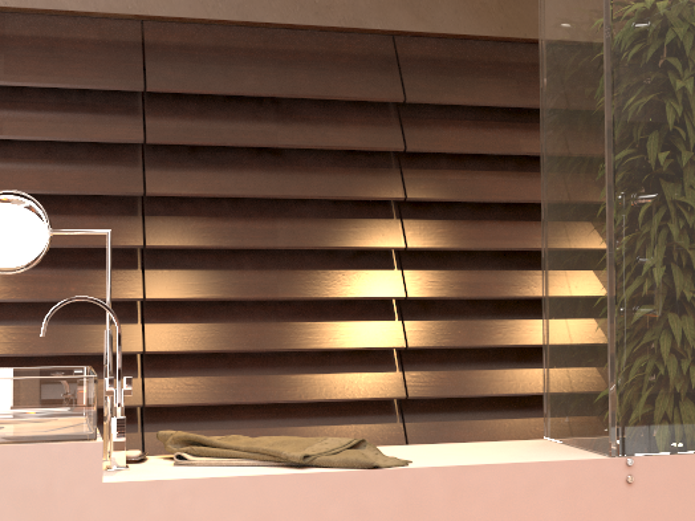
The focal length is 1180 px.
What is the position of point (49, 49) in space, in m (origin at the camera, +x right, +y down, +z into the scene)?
(-1.07, -0.76, 4.26)

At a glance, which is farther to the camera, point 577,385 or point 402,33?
point 402,33

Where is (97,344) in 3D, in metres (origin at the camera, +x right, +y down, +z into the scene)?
(-0.88, 0.30, 4.20)

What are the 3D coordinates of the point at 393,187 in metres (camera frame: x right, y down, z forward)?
(0.18, -0.28, 4.50)

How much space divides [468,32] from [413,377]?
1383 millimetres

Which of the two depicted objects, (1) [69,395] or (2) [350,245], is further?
(2) [350,245]

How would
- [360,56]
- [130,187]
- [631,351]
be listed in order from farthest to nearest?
[360,56]
[130,187]
[631,351]

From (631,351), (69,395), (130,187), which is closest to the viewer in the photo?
(69,395)

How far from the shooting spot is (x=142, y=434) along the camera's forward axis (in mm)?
4363

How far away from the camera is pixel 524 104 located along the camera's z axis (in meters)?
4.62

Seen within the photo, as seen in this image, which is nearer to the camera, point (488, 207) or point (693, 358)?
point (693, 358)

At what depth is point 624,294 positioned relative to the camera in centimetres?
256

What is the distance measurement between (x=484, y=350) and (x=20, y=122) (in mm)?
1951

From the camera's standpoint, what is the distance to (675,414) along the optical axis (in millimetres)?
2580

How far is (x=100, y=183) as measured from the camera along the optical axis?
422 cm

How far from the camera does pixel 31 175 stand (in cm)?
418

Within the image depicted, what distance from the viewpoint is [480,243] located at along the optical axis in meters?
4.57

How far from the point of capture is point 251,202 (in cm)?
444

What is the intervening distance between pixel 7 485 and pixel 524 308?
280 centimetres

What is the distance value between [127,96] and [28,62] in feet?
1.20

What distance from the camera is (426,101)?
14.9ft

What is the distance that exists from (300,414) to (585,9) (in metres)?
2.24

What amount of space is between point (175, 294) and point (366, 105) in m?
1.05
